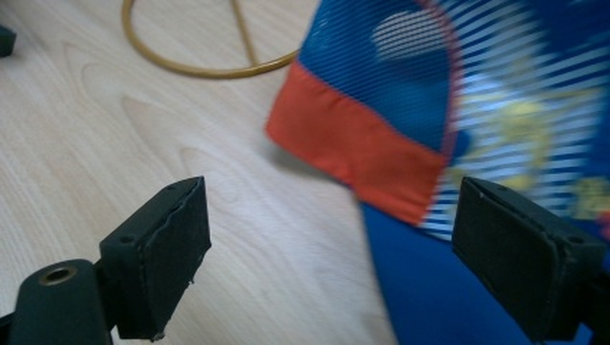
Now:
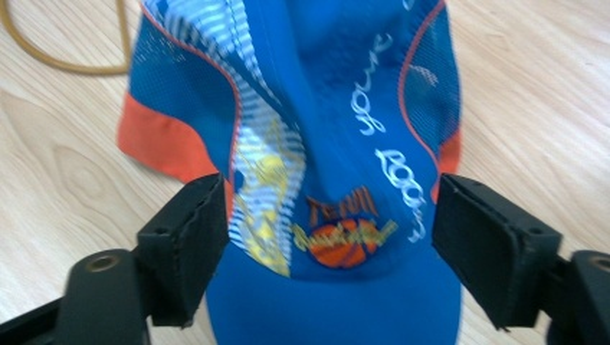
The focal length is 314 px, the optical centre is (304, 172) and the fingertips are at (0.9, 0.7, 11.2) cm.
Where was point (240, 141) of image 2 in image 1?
[467, 93]
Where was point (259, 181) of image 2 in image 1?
[499, 140]
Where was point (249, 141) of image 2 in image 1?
[482, 91]
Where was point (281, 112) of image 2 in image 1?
[547, 37]
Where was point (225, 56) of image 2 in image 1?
out of view
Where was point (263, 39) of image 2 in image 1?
out of view
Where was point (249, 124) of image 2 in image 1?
[478, 71]
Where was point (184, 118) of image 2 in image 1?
[360, 94]
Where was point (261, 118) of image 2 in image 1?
[498, 60]
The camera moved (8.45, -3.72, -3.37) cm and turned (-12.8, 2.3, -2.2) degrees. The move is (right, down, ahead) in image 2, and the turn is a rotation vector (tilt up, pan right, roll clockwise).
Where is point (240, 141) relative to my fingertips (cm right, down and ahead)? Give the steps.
In image 1: (467, 93)
Lens distortion: small
With the camera's turn undone = (467, 93) rotated by (12.8, -2.3, 2.2) degrees = (469, 22)
Disparity in x = 469 − 240 = 229 px
Pixels from centre = 469 − 304 = 165 px
Depth = (focal length × move right − pixels from centre × move ahead) ÷ disparity = (314 × 8.45 − 165 × (-3.37)) ÷ 229 = (2653.3 − (-556.05)) ÷ 229 = 3209.35 ÷ 229 = 14.0 cm
Right of the camera = (x − centre x) × depth ÷ focal length = (240 − 304) × 14.0 ÷ 314 = -2.9 cm
Down from the camera = (y − centre y) × depth ÷ focal length = (141 − 172) × 14.0 ÷ 314 = -1.4 cm
From the fingertips = (right, down, depth) − fingertips = (-2.9, -1.4, 14.0) − (0.9, 0.7, 11.2) = (-3.8, -2.1, 2.8) cm
Would the fingertips close on that exact spot? no
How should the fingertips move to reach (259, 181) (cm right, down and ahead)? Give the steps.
In image 1: (499, 140)
Lens distortion: small
With the camera's turn undone = (499, 140) rotated by (12.8, -2.3, 2.2) degrees = (493, 76)
Disparity in x = 493 − 259 = 234 px
Pixels from centre = 493 − 304 = 189 px
Depth = (focal length × move right − pixels from centre × move ahead) ÷ disparity = (314 × 8.45 − 189 × (-3.37)) ÷ 234 = (2653.3 − (-636.93)) ÷ 234 = 3290.23 ÷ 234 = 14.1 cm
Right of the camera = (x − centre x) × depth ÷ focal length = (259 − 304) × 14.1 ÷ 314 = -2.0 cm
Down from the camera = (y − centre y) × depth ÷ focal length = (181 − 172) × 14.1 ÷ 314 = 0.4 cm
From the fingertips = (right, down, depth) − fingertips = (-2.0, 0.4, 14.1) − (0.9, 0.7, 11.2) = (-2.9, -0.3, 2.9) cm
Would the fingertips close on that exact spot? no
